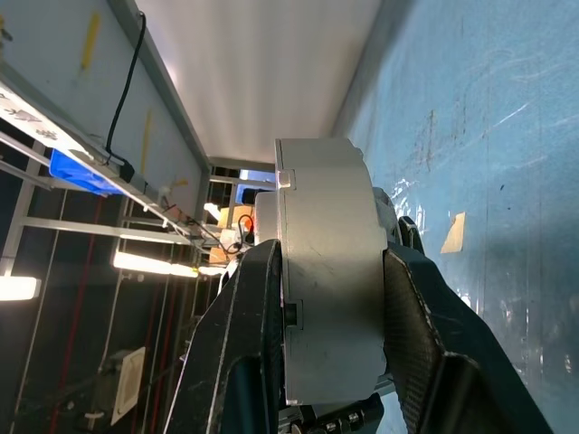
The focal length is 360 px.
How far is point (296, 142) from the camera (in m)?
0.115
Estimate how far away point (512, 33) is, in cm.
20.7
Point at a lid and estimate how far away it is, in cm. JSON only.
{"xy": [312, 272], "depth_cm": 8.6}
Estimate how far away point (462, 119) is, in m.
0.256
